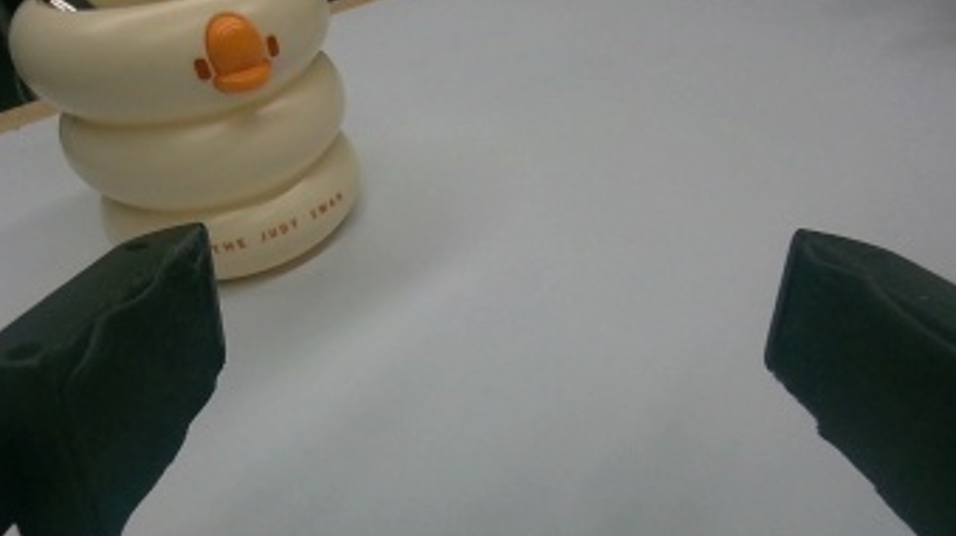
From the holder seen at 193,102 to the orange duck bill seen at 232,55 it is 2.0 cm.
